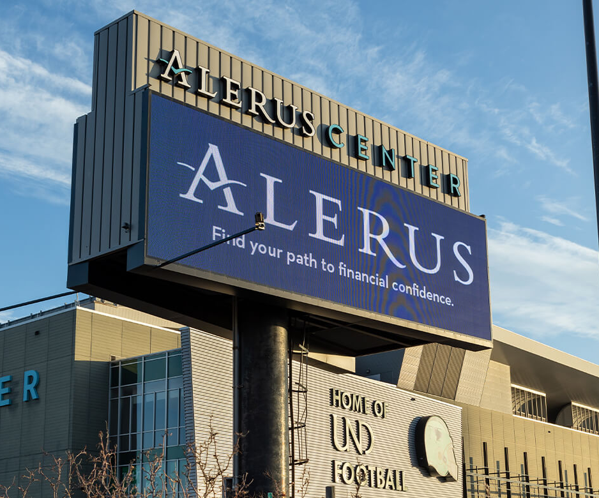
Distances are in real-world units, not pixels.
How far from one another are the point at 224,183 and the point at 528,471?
3431 centimetres

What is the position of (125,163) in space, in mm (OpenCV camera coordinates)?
(-3851, -1887, 20733)

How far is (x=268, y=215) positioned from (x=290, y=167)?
1.57 metres

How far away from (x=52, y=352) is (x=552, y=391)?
34059mm

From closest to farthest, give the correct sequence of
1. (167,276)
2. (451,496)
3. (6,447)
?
(167,276), (451,496), (6,447)

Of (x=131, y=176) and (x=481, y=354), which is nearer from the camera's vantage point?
(x=131, y=176)

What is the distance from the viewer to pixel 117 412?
39.4 meters

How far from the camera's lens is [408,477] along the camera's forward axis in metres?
32.0

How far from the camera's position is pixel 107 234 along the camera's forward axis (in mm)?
20608

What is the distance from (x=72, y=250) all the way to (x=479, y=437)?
98.5 feet

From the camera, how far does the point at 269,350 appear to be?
22.6 meters

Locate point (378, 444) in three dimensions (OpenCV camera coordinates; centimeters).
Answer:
(260, 644, 3091)

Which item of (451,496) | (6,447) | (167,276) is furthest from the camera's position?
(6,447)

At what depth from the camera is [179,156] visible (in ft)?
68.2

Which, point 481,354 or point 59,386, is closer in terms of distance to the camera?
point 59,386

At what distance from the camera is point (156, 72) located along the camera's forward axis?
21.3 metres

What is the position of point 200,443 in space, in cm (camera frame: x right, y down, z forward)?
(-276, 540, 2601)

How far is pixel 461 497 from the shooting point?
114ft

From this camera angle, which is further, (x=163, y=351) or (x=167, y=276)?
(x=163, y=351)

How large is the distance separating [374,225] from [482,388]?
25.5 meters

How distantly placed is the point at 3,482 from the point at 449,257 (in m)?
24.1

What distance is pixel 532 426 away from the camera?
5144 centimetres

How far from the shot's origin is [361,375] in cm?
4584
